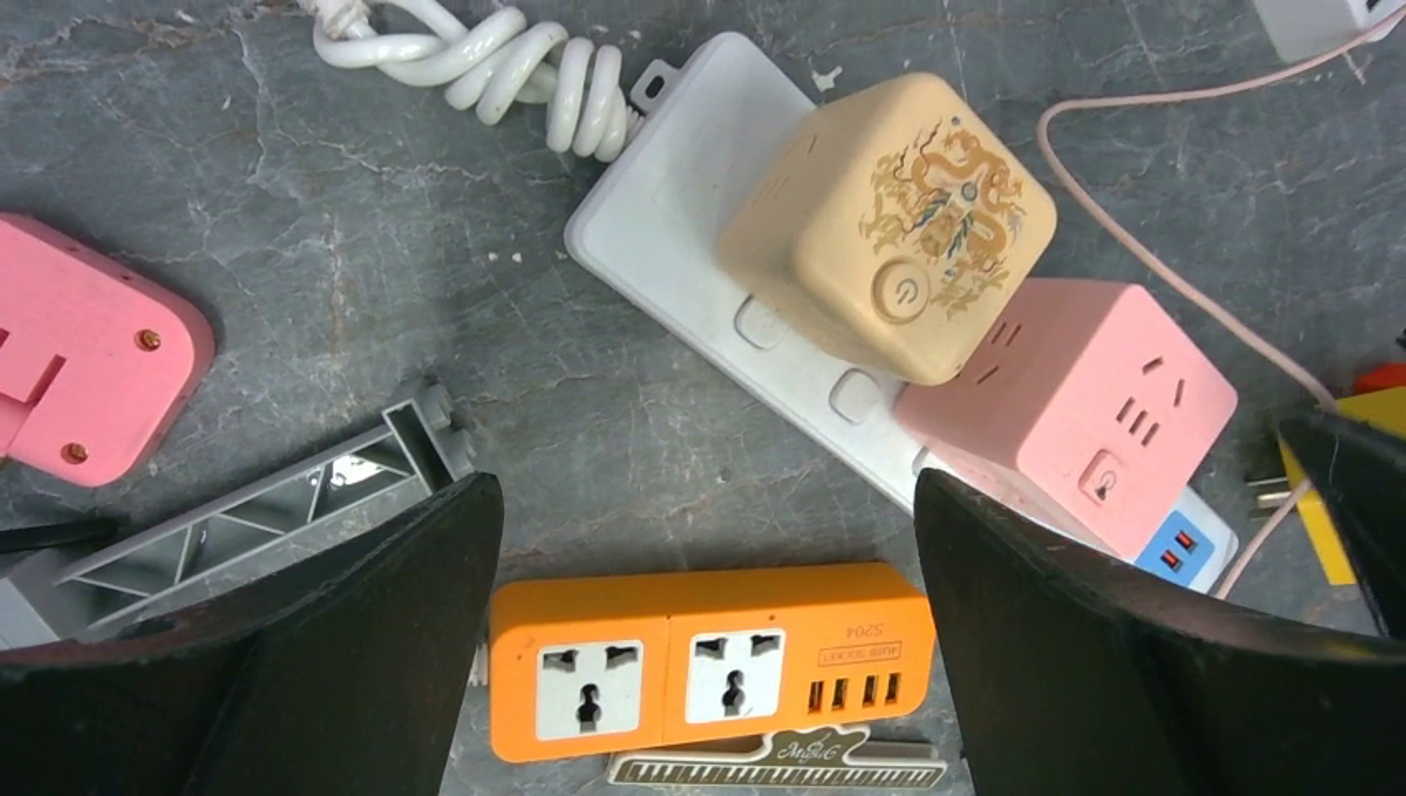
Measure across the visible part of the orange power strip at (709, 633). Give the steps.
Real size ≈ 5.6 cm
Endpoints: (706, 573), (715, 738)
Apparent size = √((715 − 706)² + (738 − 573)²) = 165 px
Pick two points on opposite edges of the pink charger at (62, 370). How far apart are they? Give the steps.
Real size ≈ 5.7 cm
Endpoints: (17, 459), (118, 264)
Apparent size = √((118 − 17)² + (459 − 264)²) = 220 px
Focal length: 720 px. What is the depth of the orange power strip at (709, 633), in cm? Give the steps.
Distance = focal length × real size ÷ apparent size = 720 × 5.6 ÷ 165 = 24.4 cm
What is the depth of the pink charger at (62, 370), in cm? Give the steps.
Distance = focal length × real size ÷ apparent size = 720 × 5.7 ÷ 220 = 18.7 cm
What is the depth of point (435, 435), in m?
0.199
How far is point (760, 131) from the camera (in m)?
0.207
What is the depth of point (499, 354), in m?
0.228
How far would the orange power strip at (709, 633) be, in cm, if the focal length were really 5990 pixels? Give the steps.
Distance = focal length × real size ÷ apparent size = 5990 × 5.6 ÷ 165 = 203.3 cm
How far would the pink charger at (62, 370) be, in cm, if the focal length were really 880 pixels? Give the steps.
Distance = focal length × real size ÷ apparent size = 880 × 5.7 ÷ 220 = 22.8 cm
